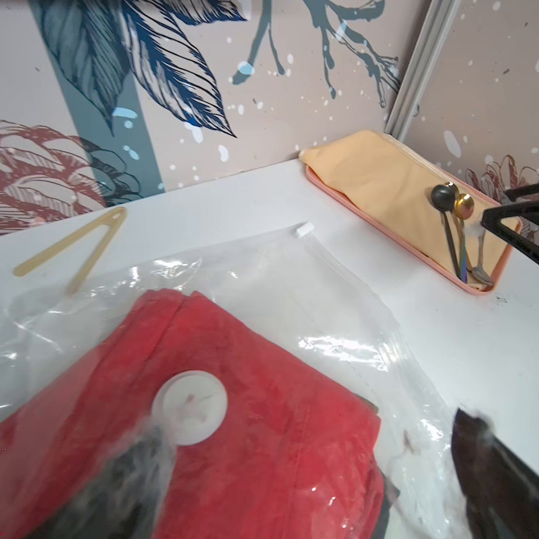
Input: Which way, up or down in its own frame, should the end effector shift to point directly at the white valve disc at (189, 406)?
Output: Move the gripper down.
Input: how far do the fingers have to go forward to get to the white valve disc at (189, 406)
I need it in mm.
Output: 97mm forward.
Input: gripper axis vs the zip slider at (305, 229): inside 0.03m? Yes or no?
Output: No
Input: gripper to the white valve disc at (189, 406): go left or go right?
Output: Confirmed: left.
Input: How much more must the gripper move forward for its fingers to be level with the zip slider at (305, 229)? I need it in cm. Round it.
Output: Roughly 38cm ahead of the tips.
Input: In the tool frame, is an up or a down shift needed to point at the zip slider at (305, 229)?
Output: Move down.
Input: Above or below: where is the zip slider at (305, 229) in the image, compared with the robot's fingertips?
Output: In the image, the zip slider at (305, 229) is above the robot's fingertips.
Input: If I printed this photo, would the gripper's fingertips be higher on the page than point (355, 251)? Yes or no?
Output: No.
